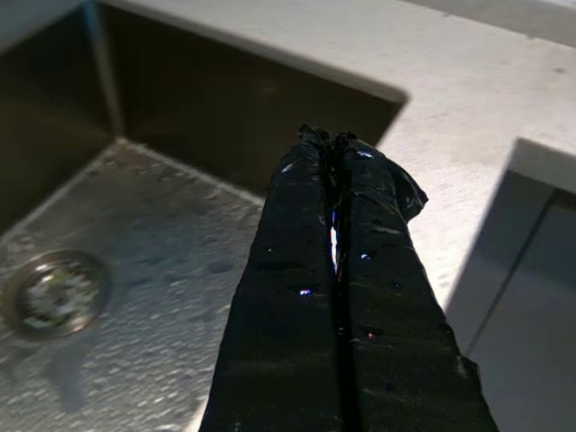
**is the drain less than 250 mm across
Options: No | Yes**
Yes

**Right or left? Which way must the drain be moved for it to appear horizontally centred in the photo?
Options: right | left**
right

